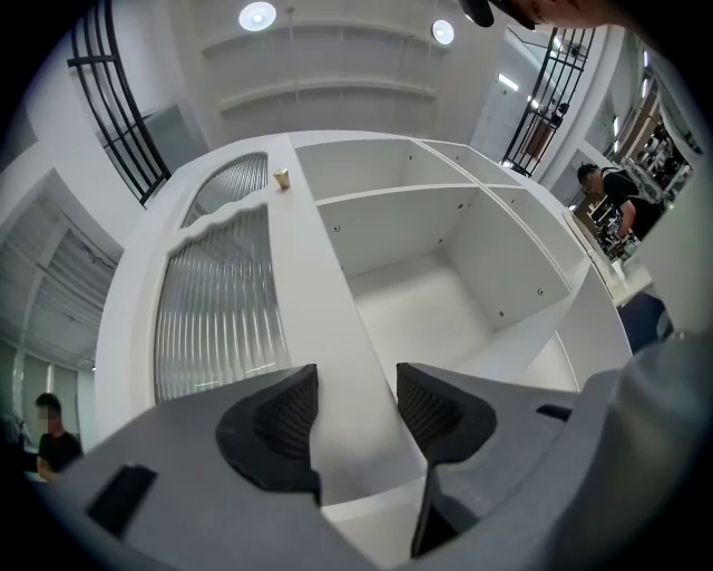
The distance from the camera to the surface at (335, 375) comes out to 0.100 m.
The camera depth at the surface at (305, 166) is 0.435 m.
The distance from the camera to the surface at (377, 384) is 0.098 m.
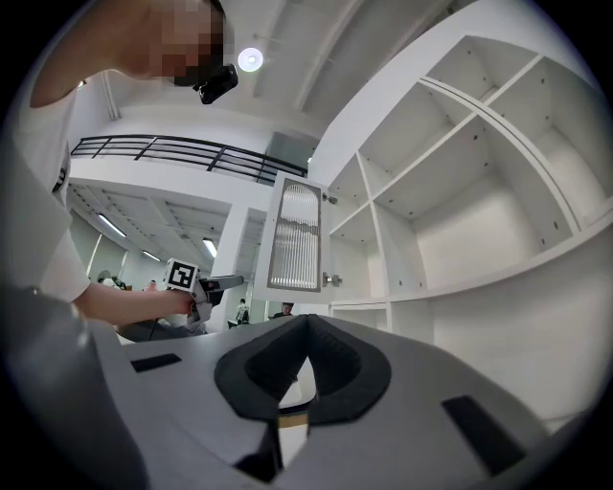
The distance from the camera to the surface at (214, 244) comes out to 2.679 m.
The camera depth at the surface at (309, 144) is 3.348 m.
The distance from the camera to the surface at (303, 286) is 0.540 m.
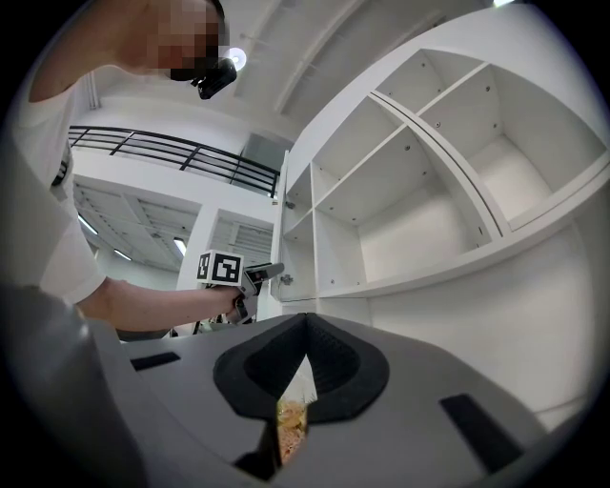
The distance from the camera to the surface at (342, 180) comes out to 0.415 m.
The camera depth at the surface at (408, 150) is 0.297 m.
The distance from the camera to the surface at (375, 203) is 0.500 m.
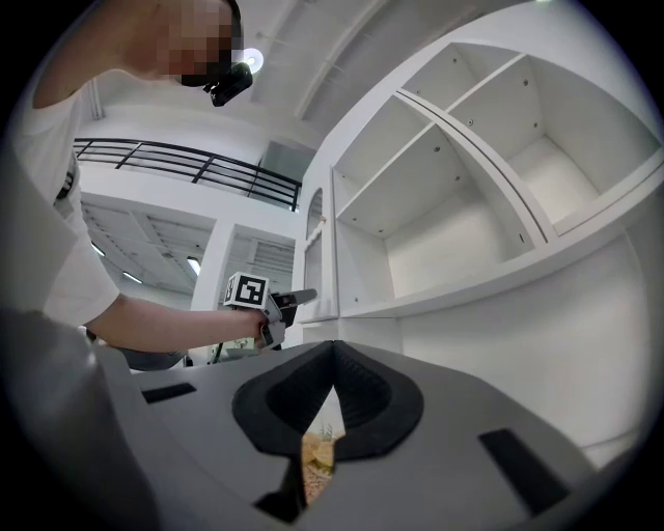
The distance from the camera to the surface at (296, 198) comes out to 2.442 m.
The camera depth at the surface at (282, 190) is 2.497 m.
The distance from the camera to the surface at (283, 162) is 3.792 m.
